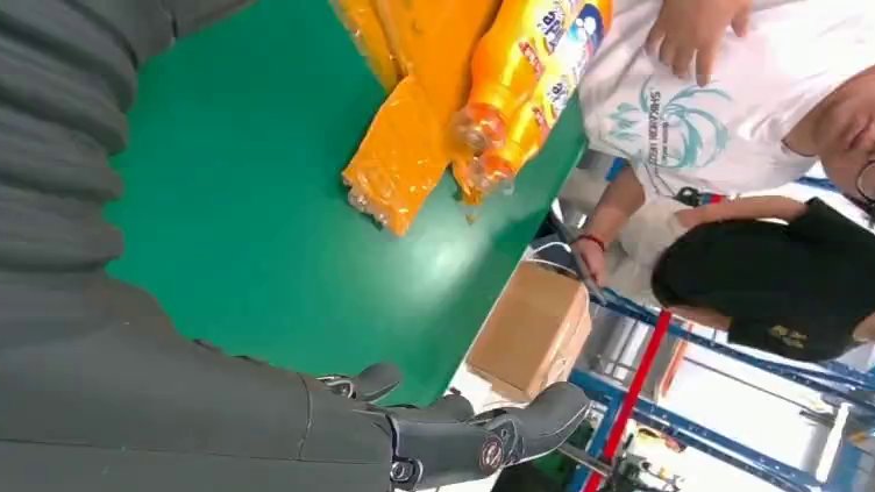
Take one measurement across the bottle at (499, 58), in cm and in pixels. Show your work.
Actual span ≈ 7.6 cm
Edge pixels: (477, 45), (538, 82)
Apparent span = sqrt((538 - 477)^2 + (82 - 45)^2) = 71 px
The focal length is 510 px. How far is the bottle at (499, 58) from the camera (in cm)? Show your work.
Depth = focal length * actual span / apparent span = 510 * 7.6 / 71 = 54.6 cm
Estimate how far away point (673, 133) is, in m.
0.818
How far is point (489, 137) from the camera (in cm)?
54.4
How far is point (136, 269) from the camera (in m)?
0.327
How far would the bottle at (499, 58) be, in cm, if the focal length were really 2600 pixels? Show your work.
Depth = focal length * actual span / apparent span = 2600 * 7.6 / 71 = 278.3 cm
